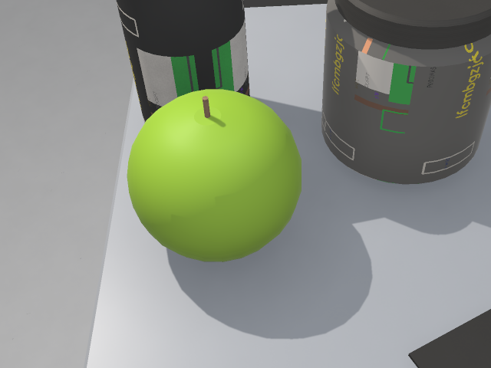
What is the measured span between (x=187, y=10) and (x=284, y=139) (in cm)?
7.4

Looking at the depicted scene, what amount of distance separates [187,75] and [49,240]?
108.0 centimetres

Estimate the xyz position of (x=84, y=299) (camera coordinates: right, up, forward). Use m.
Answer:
(-0.300, -0.216, 1.231)

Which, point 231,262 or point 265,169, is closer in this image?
point 265,169

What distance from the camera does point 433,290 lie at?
30.7 cm

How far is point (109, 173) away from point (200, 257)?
118.3 centimetres

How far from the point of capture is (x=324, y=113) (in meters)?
0.36

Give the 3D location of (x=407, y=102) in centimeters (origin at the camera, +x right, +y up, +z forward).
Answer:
(7.5, 3.8, 30.3)

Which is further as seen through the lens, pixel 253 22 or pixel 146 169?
pixel 253 22

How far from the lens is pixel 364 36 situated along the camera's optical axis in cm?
29.6

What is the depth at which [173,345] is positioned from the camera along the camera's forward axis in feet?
0.97

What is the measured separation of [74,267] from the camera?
1280 millimetres

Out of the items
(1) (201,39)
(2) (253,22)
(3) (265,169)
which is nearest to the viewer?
(3) (265,169)

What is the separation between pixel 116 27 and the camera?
71.35 inches

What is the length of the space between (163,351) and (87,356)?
34 mm

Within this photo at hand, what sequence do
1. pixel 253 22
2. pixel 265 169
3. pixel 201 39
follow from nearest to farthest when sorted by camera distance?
1. pixel 265 169
2. pixel 201 39
3. pixel 253 22

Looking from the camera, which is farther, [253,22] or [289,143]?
[253,22]

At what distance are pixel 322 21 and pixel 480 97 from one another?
170 millimetres

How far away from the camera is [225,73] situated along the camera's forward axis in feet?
1.10

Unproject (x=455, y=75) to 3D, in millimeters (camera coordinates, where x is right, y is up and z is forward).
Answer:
(93, 48, 291)

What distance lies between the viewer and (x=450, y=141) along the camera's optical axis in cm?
32.4

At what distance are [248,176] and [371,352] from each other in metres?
0.10

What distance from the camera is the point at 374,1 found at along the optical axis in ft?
0.94
